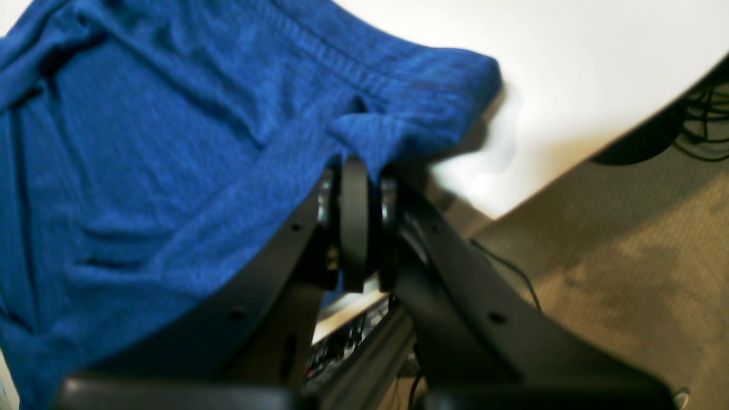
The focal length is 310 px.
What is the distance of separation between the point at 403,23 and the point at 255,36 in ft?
0.232

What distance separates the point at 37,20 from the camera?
204 millimetres

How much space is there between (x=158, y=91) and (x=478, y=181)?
177 millimetres

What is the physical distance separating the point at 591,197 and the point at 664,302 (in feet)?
0.942

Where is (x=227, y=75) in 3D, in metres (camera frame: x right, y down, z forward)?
(-0.068, -0.064, 0.154)

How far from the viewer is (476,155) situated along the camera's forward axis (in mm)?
127

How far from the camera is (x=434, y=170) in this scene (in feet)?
0.442

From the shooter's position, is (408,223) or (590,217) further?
(590,217)

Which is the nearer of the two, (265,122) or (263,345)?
(263,345)

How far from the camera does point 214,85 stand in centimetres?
15.7

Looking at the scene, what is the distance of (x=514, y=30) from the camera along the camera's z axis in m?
0.118

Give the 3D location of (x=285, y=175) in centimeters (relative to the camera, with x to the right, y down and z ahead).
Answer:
(-3.5, -1.3, 13.5)

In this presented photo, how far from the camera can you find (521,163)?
0.121 metres

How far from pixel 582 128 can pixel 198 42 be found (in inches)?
7.18

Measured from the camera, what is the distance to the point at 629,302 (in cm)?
73.6

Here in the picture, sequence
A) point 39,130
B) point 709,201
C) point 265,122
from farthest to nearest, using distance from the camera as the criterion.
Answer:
point 709,201 → point 39,130 → point 265,122

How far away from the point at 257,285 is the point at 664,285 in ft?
3.201

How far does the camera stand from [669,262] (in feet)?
2.306

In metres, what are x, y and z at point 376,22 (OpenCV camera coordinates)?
(0.005, -0.079, 0.135)

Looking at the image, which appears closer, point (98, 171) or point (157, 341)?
point (157, 341)

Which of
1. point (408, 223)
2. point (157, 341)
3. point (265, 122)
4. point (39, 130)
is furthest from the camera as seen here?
point (39, 130)

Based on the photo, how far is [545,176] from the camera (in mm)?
119

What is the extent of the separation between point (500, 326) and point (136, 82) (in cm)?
22.1
